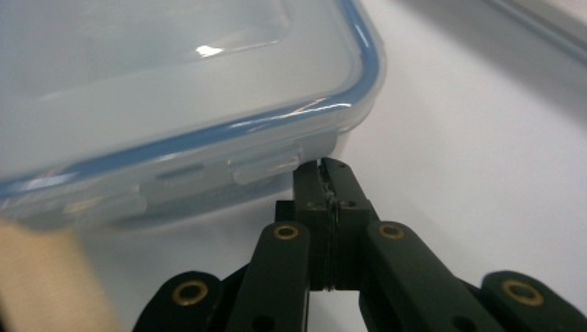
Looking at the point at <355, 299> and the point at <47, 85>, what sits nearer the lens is the point at <355, 299>.
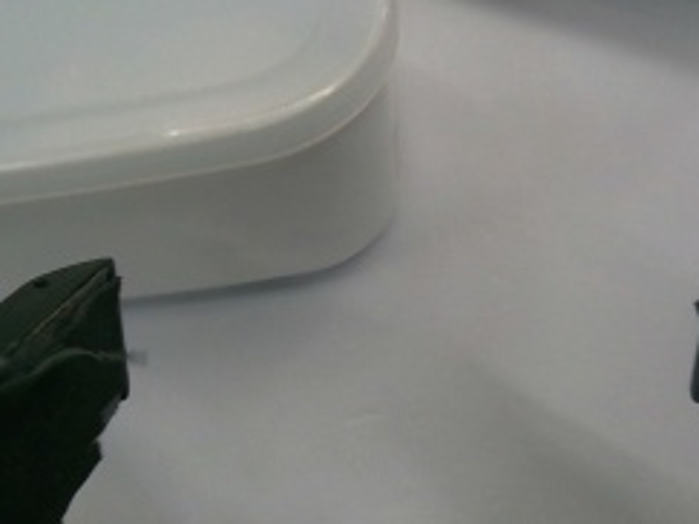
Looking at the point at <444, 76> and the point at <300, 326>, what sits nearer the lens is the point at <300, 326>.
